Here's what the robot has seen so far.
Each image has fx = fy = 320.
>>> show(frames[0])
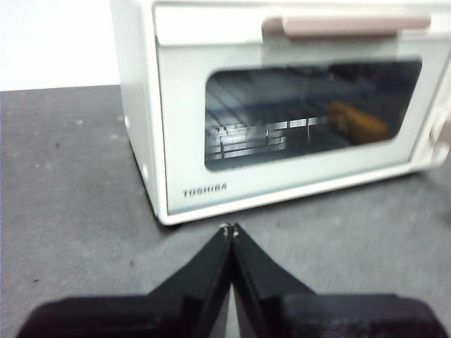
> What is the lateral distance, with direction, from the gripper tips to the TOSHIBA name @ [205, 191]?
Left by 23 millimeters.
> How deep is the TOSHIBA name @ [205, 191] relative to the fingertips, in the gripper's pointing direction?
Around 151 millimeters.
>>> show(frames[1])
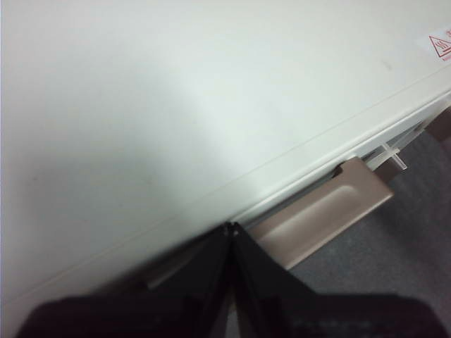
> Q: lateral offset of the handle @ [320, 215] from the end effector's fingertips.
Right by 41 millimeters.
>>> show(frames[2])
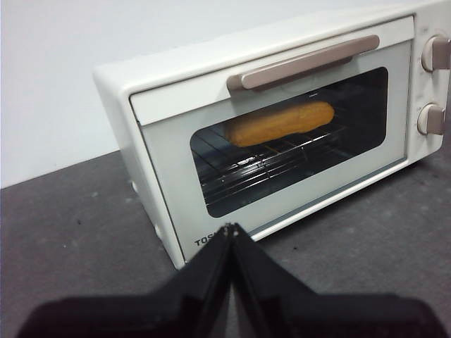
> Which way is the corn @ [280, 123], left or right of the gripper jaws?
Right.
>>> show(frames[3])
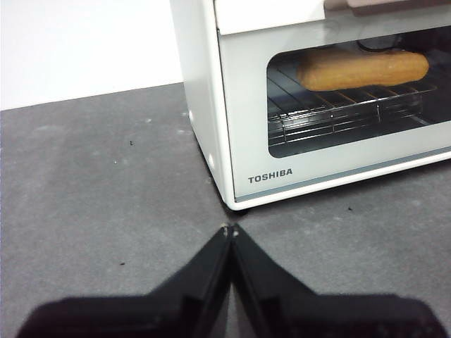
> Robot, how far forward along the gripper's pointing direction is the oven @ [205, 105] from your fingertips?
Around 168 millimeters.
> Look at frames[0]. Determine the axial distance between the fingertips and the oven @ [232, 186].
Around 161 millimeters.
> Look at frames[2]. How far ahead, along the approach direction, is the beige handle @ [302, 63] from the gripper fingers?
Around 148 millimeters.
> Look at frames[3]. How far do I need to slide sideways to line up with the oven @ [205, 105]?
Left by 23 millimeters.
